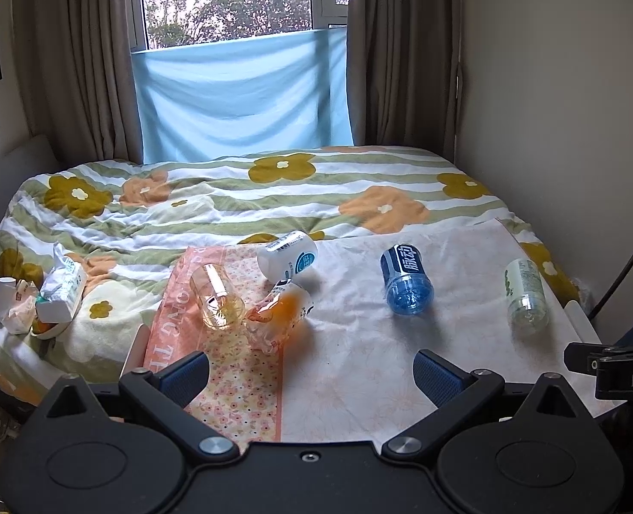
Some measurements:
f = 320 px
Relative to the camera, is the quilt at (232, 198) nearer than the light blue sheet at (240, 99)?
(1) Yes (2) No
1
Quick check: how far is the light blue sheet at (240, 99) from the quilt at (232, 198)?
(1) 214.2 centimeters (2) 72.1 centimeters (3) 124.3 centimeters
2
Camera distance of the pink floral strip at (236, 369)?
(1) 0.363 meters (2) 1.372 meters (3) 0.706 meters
1
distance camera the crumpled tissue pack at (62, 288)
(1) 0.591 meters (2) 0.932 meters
1
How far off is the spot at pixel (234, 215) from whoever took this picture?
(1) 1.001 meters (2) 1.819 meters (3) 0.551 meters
1
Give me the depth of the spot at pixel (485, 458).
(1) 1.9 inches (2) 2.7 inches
1
